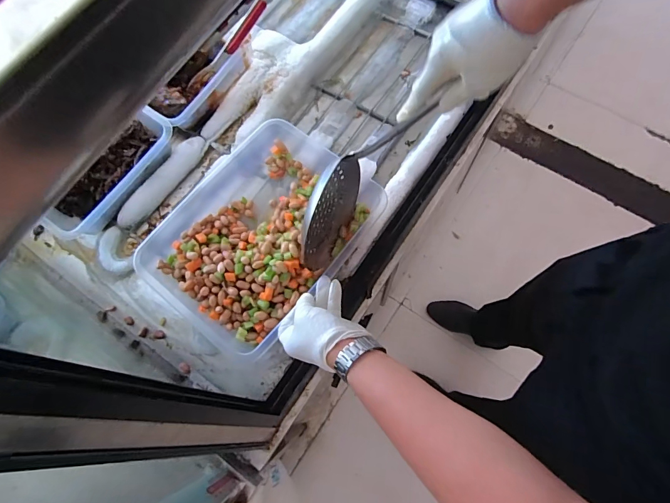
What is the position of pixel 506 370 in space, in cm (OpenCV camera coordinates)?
(55.9, 38.9, 122.9)

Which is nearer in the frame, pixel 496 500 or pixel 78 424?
pixel 78 424

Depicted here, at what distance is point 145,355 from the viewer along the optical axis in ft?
1.867

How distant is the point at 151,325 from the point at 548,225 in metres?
1.397

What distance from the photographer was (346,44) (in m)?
0.748

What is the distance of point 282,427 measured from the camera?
54.5cm

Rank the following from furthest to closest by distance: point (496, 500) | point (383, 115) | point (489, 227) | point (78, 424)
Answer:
1. point (489, 227)
2. point (383, 115)
3. point (496, 500)
4. point (78, 424)

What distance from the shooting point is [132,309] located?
61.4 centimetres

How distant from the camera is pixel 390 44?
0.745m

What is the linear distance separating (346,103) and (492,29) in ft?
1.324

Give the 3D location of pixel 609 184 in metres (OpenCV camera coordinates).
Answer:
(1.058, -0.257, 1.447)

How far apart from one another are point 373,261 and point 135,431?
1.320ft

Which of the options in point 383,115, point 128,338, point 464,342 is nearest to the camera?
point 128,338

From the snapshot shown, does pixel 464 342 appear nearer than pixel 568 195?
Yes

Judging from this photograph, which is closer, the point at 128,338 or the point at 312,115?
the point at 128,338

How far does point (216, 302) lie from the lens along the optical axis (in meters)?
0.557

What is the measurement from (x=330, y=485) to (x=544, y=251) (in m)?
1.096

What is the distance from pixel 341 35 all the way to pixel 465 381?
3.507 ft

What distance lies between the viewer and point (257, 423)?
1.563ft

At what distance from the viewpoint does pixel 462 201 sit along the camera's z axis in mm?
1452

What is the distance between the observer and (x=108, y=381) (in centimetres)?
26.4

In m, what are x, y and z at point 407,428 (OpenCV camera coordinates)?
(0.068, 0.166, 0.357)

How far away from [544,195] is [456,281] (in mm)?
514
